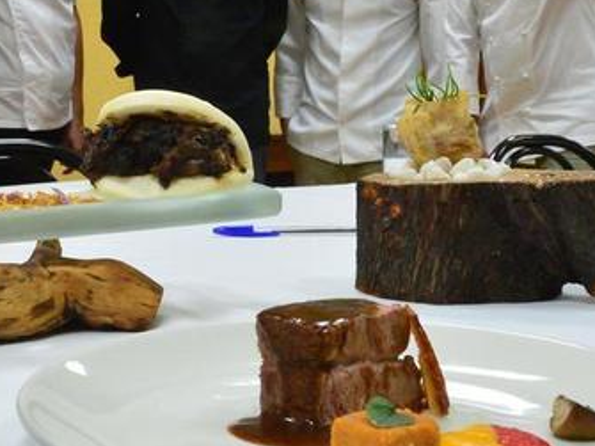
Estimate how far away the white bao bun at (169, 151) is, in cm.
102.7
